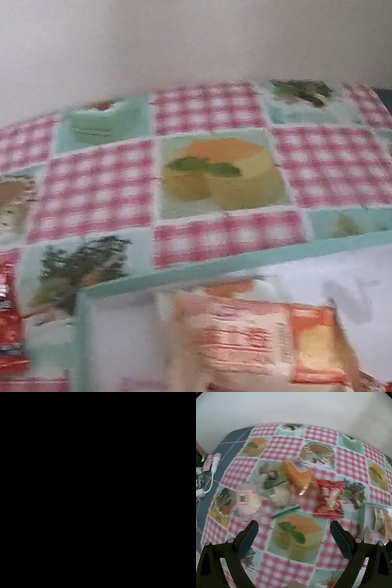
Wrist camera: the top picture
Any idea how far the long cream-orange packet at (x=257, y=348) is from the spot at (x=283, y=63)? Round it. Around 40 centimetres.
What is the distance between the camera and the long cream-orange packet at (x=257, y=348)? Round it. Roughly 14 centimetres from the viewpoint.
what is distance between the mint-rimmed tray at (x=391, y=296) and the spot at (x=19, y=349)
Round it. Looks like 27 centimetres.
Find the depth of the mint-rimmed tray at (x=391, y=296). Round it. It's roughly 21 centimetres from the lens.
